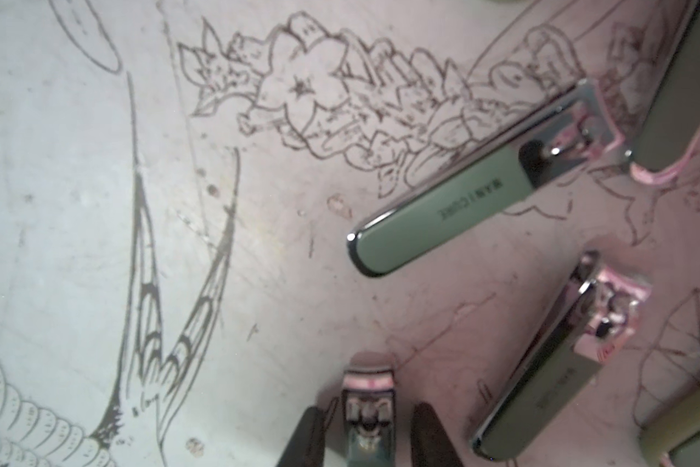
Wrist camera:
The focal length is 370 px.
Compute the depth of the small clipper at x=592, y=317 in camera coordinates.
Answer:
about 0.074 m
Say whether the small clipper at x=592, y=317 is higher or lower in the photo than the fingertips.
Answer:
higher
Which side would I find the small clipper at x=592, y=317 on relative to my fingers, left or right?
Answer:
right
